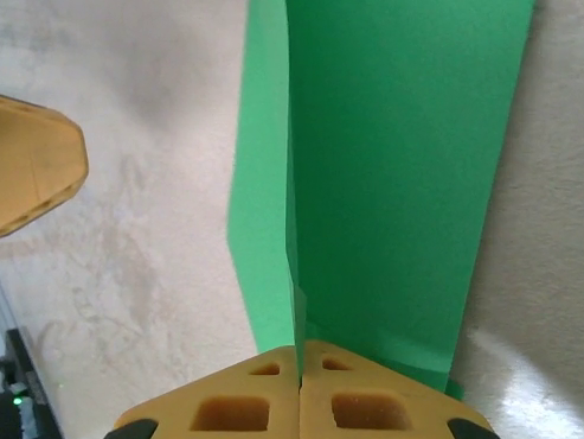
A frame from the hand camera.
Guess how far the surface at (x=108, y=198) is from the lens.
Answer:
0.266 metres
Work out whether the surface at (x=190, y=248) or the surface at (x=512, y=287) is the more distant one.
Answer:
the surface at (x=190, y=248)
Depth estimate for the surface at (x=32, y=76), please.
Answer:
0.371 metres
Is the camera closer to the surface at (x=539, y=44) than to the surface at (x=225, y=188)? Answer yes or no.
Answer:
yes
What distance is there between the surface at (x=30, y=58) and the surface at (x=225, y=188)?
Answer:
0.298 metres
